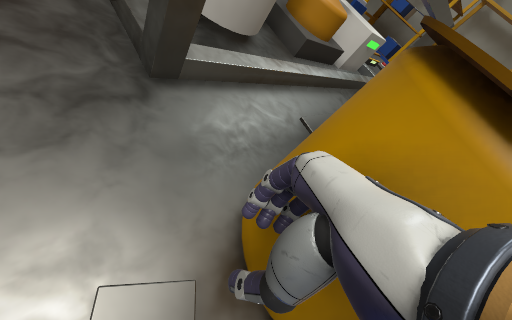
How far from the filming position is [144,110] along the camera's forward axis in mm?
377

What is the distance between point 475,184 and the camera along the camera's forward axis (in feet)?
0.405

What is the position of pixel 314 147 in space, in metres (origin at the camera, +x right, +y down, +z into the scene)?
(0.065, -0.014, 0.245)

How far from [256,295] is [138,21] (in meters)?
0.506

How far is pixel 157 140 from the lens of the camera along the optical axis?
35.8 cm

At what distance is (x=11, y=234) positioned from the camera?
214 mm

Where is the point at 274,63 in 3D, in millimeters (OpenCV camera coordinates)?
(55, -288, 655)

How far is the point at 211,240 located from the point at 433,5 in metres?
1.115

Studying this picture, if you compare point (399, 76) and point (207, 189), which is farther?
point (207, 189)

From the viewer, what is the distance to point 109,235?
25.4cm

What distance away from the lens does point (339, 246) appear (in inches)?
3.11

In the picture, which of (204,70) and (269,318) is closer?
(269,318)

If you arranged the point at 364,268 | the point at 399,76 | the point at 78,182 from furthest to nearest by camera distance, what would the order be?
the point at 78,182, the point at 399,76, the point at 364,268

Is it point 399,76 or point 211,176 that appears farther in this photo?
point 211,176

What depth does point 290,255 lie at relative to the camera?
0.096 metres

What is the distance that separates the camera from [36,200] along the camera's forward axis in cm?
23.7

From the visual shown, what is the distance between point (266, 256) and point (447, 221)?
224mm

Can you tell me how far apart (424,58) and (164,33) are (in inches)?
14.55

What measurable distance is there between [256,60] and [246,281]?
0.580 m

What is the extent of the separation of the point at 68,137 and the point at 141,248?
177 millimetres

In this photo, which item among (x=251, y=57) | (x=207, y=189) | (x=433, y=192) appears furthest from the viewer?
(x=251, y=57)

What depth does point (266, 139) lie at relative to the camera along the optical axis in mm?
513

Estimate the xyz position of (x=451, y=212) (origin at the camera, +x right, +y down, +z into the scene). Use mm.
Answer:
(118, 32, 132)
